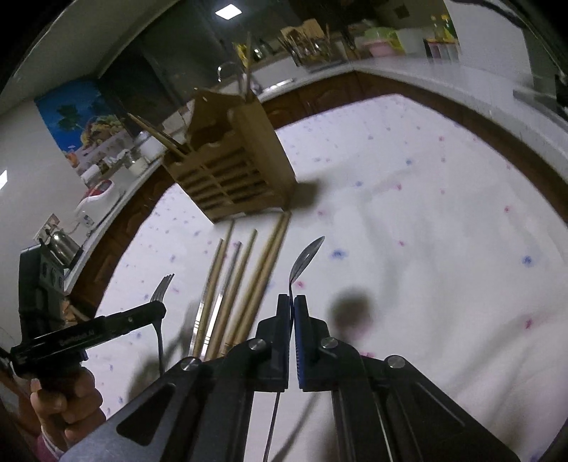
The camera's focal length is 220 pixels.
1. Answer this for the image: pixel (274, 151) closer to the camera than pixel (108, 176)?
A. No
B. Yes
B
2. How far back from the lens is pixel (281, 220)?
A. 25.9 centimeters
B. 16.5 centimeters
C. 6.7 centimeters
D. 10.5 centimeters
A
3. Tell me how far into the scene pixel (344, 89) sits, measured from the camera.
A. 62.3 centimeters
B. 96.6 centimeters
C. 232.3 centimeters
D. 149.8 centimeters
B
